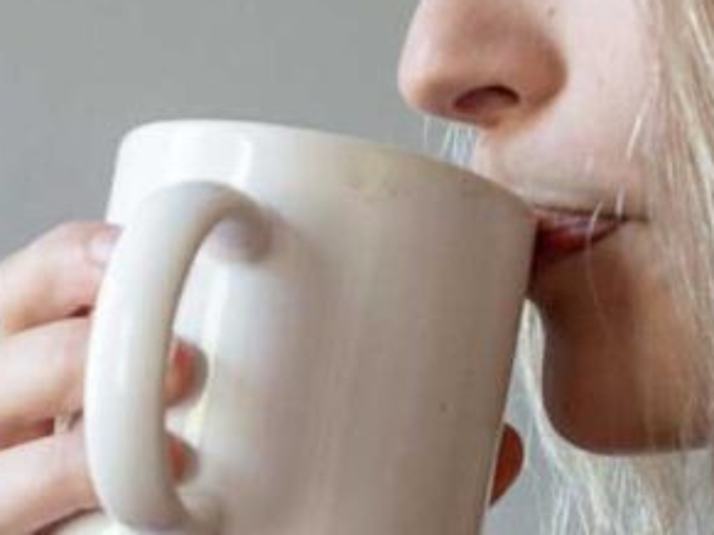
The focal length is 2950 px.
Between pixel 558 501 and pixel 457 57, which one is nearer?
pixel 457 57

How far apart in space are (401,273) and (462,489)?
6 cm

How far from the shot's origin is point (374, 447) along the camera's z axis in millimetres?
747

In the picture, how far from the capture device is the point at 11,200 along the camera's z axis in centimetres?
156

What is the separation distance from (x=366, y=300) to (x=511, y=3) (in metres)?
0.13

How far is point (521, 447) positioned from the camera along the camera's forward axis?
2.98 ft

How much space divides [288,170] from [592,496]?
387 millimetres

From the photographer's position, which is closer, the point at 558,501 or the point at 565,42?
the point at 565,42

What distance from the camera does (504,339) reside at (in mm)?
782

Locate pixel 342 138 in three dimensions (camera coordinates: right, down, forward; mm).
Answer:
(-4, -33, 758)

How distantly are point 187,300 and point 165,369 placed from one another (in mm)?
33

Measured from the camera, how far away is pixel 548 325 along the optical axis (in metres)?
0.85

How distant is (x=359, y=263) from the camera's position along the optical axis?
0.75 metres

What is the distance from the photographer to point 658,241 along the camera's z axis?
84 cm

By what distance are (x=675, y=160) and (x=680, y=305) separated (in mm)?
42

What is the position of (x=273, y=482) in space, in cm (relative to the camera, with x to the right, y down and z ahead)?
(-2, 5, 74)

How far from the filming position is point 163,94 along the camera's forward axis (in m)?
1.57

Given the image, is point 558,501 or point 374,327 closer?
point 374,327

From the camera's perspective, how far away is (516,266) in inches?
30.8

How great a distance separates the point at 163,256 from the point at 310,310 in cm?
4

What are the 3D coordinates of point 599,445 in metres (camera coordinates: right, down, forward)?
(0.07, 0.05, 0.85)
